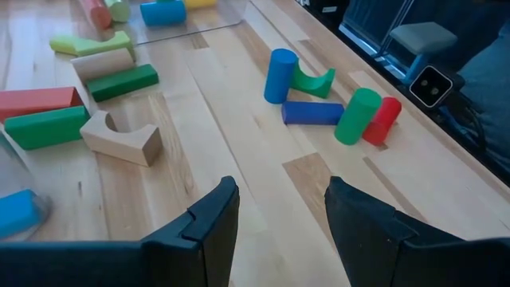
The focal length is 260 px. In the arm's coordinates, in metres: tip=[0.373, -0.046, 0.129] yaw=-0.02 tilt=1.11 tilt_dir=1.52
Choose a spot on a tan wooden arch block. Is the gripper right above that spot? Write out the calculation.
Tan wooden arch block: pixel (135, 147)
Going straight down, the gripper lands at: (261, 279)
Offset right in the image ≈ -0.111 m
Offset up in the image ≈ 0.092 m
Image right, in the arm's axes = (cos(yaw), sin(yaw)) = (cos(-0.02), sin(-0.02)) = (1.000, -0.020)
Image up, in the arm's axes = (-sin(yaw), cos(yaw)) = (0.020, 1.000)
Move = offset right × image right + offset up × image up = -0.111 × (1.000, -0.020) + 0.092 × (0.020, 1.000) = (-0.109, 0.094) m
Target = tip + move = (0.373, -0.046) + (-0.109, 0.094) = (0.264, 0.048) m
Distance to move = √((-0.109)² + 0.094²) = 0.144 m
Lined up (within 0.02 m)? 0.144 ≥ 0.02, so no
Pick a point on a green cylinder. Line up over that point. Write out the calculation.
Green cylinder: pixel (365, 102)
Going straight down, the gripper lands at: (261, 279)
Offset right in the image ≈ 0.101 m
Offset up in the image ≈ 0.147 m
Image right, in the arm's axes = (cos(yaw), sin(yaw)) = (cos(-0.02), sin(-0.02)) = (1.000, -0.020)
Image up, in the arm's axes = (-sin(yaw), cos(yaw)) = (0.020, 1.000)
Move = offset right × image right + offset up × image up = 0.101 × (1.000, -0.020) + 0.147 × (0.020, 1.000) = (0.104, 0.145) m
Target = tip + move = (0.373, -0.046) + (0.104, 0.145) = (0.477, 0.099) m
Distance to move = √(0.104² + 0.145²) = 0.178 m
Lined up before moving (within 0.02 m)? 0.178 ≥ 0.02, so no
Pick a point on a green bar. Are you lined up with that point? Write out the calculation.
Green bar: pixel (40, 130)
Going straight down, the gripper lands at: (261, 279)
Offset right in the image ≈ -0.201 m
Offset up in the image ≈ 0.107 m
Image right, in the arm's axes = (cos(yaw), sin(yaw)) = (cos(-0.02), sin(-0.02)) = (1.000, -0.020)
Image up, in the arm's axes = (-sin(yaw), cos(yaw)) = (0.020, 1.000)
Move = offset right × image right + offset up × image up = -0.201 × (1.000, -0.020) + 0.107 × (0.020, 1.000) = (-0.199, 0.111) m
Target = tip + move = (0.373, -0.046) + (-0.199, 0.111) = (0.174, 0.065) m
Distance to move = √((-0.199)² + 0.111²) = 0.228 m
Lined up (within 0.02 m)? 0.228 ≥ 0.02, so no
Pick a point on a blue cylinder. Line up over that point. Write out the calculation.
Blue cylinder: pixel (284, 58)
Going straight down, the gripper lands at: (261, 279)
Offset right in the image ≈ 0.022 m
Offset up in the image ≈ 0.202 m
Image right, in the arm's axes = (cos(yaw), sin(yaw)) = (cos(-0.02), sin(-0.02)) = (1.000, -0.020)
Image up, in the arm's axes = (-sin(yaw), cos(yaw)) = (0.020, 1.000)
Move = offset right × image right + offset up × image up = 0.022 × (1.000, -0.020) + 0.202 × (0.020, 1.000) = (0.026, 0.202) m
Target = tip + move = (0.373, -0.046) + (0.026, 0.202) = (0.399, 0.156) m
Distance to move = √(0.026² + 0.202²) = 0.204 m
Lined up before moving (within 0.02 m)? 0.204 ≥ 0.02, so no
